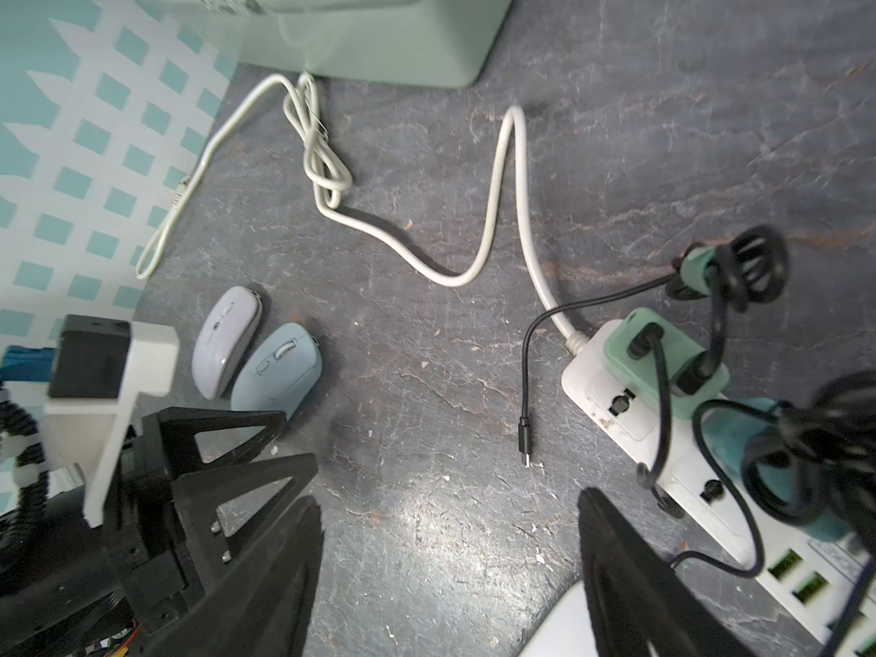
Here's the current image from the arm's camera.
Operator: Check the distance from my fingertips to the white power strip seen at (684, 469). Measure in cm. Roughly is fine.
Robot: 14 cm
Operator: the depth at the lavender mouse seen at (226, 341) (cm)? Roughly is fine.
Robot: 36 cm
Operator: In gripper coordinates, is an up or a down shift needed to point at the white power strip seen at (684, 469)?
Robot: Down
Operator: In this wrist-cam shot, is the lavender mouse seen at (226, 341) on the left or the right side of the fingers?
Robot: Left
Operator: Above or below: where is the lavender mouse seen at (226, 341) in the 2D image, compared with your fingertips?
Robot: Above
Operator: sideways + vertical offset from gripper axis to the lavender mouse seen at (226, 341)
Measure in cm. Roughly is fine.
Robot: 22 cm to the left, 9 cm down
